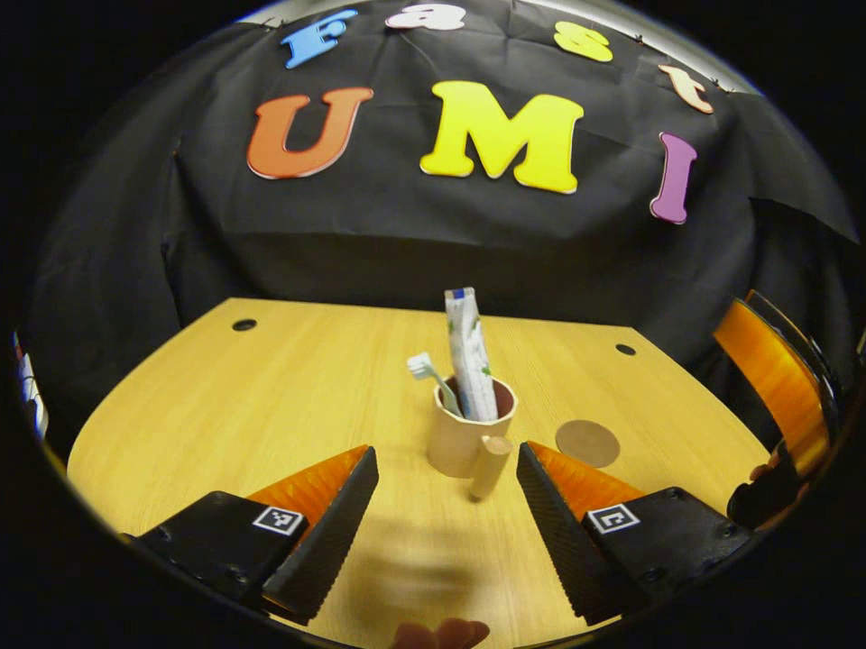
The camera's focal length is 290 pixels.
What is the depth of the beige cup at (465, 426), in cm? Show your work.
Actual size ≈ 5.8 cm
Edge pixels: (434, 423), (506, 431)
Apparent size = √((506 − 434)² + (431 − 423)²) = 72 px
Distance from the camera = focal length × actual size ÷ apparent size = 290 × 5.8 ÷ 72 = 23.4 cm
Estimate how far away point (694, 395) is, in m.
0.40
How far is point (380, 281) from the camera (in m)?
0.58
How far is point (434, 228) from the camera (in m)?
0.54
